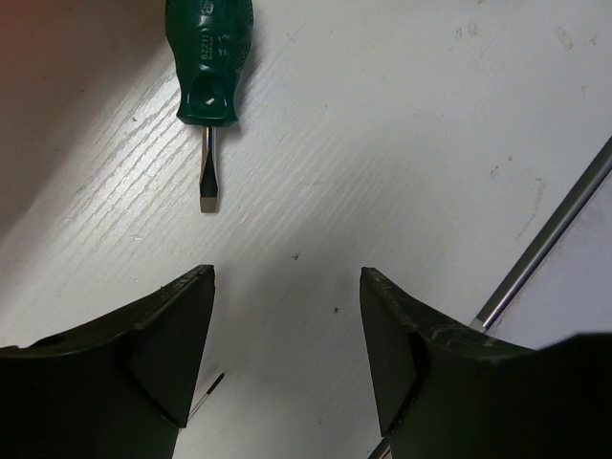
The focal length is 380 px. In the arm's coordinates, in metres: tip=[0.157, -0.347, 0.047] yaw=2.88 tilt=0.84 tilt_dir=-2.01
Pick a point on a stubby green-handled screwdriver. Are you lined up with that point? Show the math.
Stubby green-handled screwdriver: at (208, 32)
Where the gripper would land if lowered vertically: (274, 263)
Gap right in the picture ~ -0.029 m
Gap up in the picture ~ 0.092 m
Picture right, in the arm's axes = (cos(yaw), sin(yaw)) = (cos(2.88), sin(2.88)) = (-0.966, 0.259)
Picture up, in the arm's axes = (-sin(yaw), cos(yaw)) = (-0.259, -0.966)
Move = gap right * picture right + gap up * picture up = -0.029 * (-0.966, 0.259) + 0.092 * (-0.259, -0.966) = (0.004, -0.096) m
Target = tip + move = (0.157, -0.347) + (0.004, -0.096) = (0.161, -0.443) m
Length of the move = sqrt(0.004**2 + (-0.096)**2) = 0.096 m
Lined up (within 0.02 m)? 0.096 >= 0.02, so no
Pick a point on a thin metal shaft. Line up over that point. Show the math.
Thin metal shaft: at (208, 186)
Where the gripper would land if lowered vertically: (274, 263)
Gap right in the picture ~ -0.030 m
Gap up in the picture ~ 0.035 m
Picture right, in the arm's axes = (cos(yaw), sin(yaw)) = (cos(2.88), sin(2.88)) = (-0.966, 0.259)
Picture up, in the arm's axes = (-sin(yaw), cos(yaw)) = (-0.259, -0.966)
Move = gap right * picture right + gap up * picture up = -0.030 * (-0.966, 0.259) + 0.035 * (-0.259, -0.966) = (0.020, -0.042) m
Target = tip + move = (0.157, -0.347) + (0.020, -0.042) = (0.177, -0.389) m
Length of the move = sqrt(0.020**2 + (-0.042)**2) = 0.047 m
Lined up already (within 0.02 m)? 0.047 >= 0.02, so no
